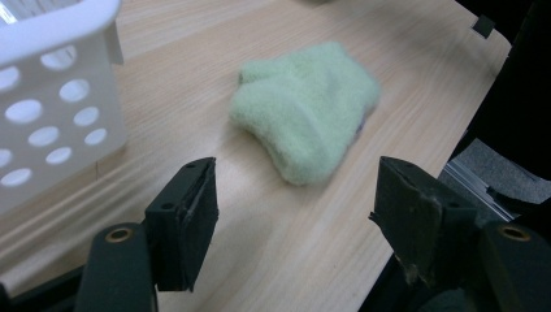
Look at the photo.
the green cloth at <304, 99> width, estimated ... 7.7 cm
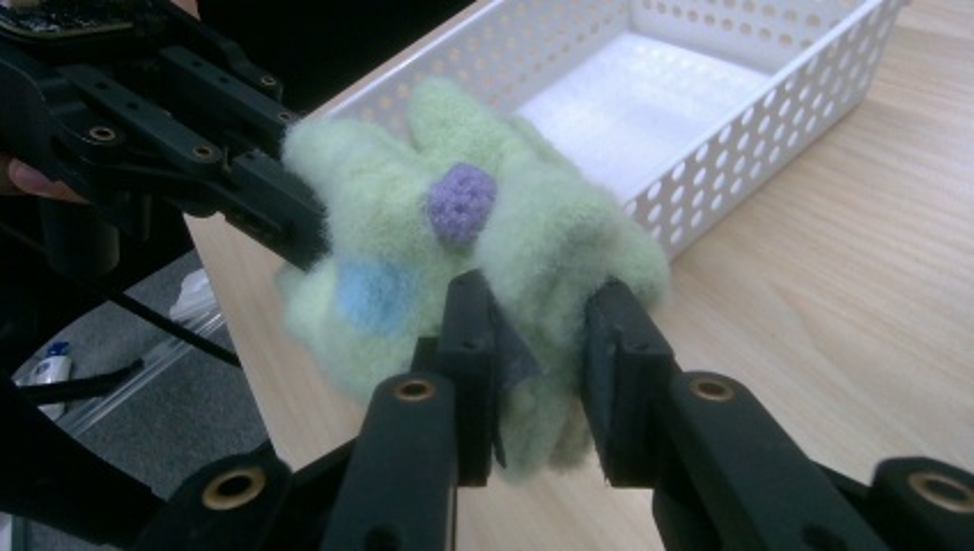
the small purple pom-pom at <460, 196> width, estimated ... 1.2 cm
